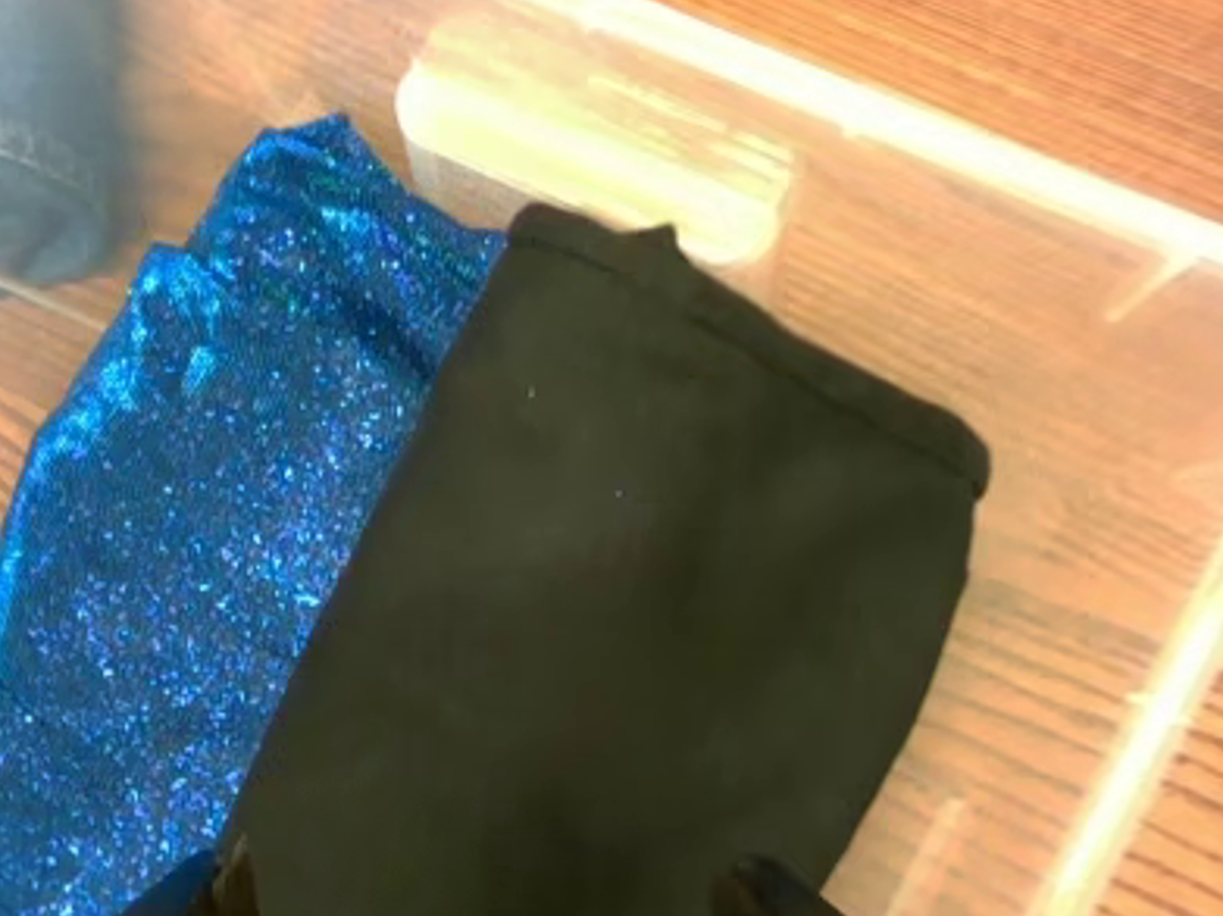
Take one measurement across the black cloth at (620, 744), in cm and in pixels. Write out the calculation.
Actual span: about 12.9 cm
Edge pixels: (329, 603), (839, 850)
Span in pixels = sqrt((839 - 329)^2 + (850 - 603)^2) = 567 px
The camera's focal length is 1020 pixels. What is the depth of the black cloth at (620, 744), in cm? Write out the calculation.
Distance from the camera = focal length * actual span / span in pixels = 1020 * 12.9 / 567 = 23.2 cm
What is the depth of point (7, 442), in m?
0.340
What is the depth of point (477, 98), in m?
0.221
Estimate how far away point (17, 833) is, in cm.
25.6
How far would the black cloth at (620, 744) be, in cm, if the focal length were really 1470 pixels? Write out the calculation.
Distance from the camera = focal length * actual span / span in pixels = 1470 * 12.9 / 567 = 33.4 cm
